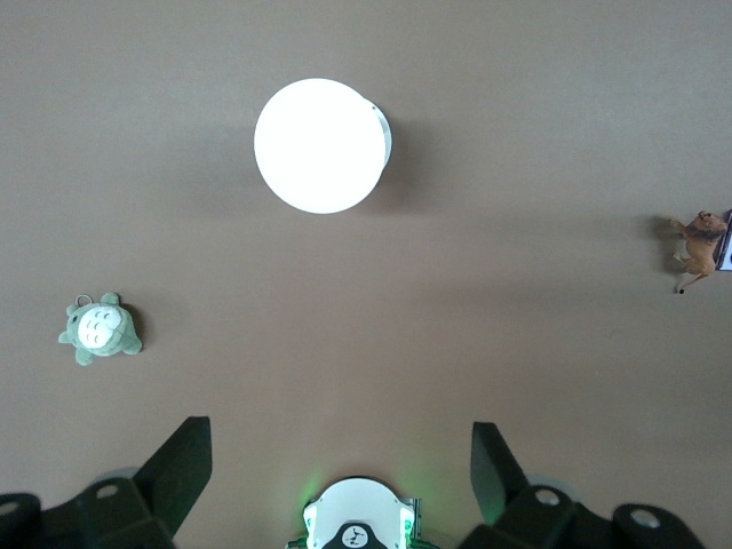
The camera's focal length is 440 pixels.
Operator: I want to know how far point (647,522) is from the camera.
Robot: About 0.093 meters
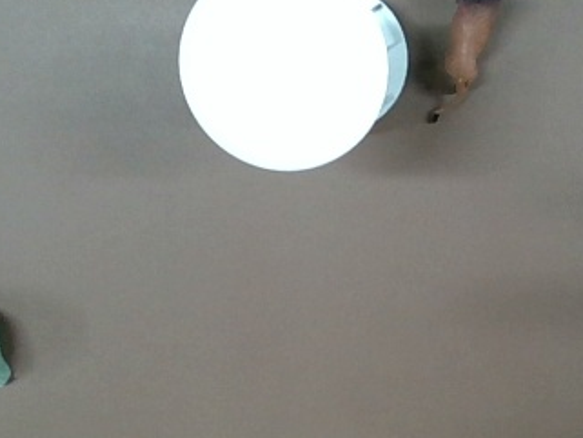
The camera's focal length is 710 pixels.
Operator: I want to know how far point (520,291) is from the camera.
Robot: About 0.619 meters
